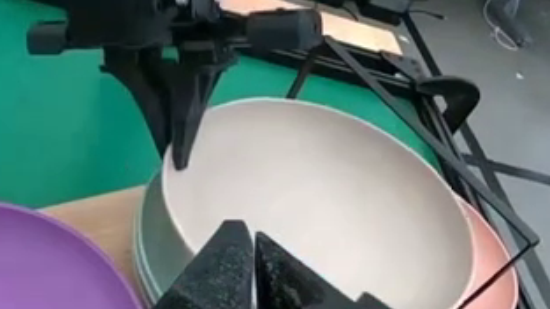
Give the range difference of the spot at pixel x=505, y=144 relative to the spot at pixel x=218, y=255. (in centimetres) Round it.
260
Check: the spot at pixel x=503, y=79 nearer than 520 centimeters to camera? True or false?
true
Between the spot at pixel x=218, y=255 and the spot at pixel x=505, y=144, how far is it? (in centimetres) Round it.
279
Which has the larger distance to the camera, the spot at pixel x=115, y=20 or the spot at pixel x=448, y=93?
spot at pixel x=448, y=93
How far does the spot at pixel x=71, y=99 lie from the point of view of this shot? (in centimetres) Round it.
53
The spot at pixel x=95, y=81 — depth? (in centimetres) Round it.
56
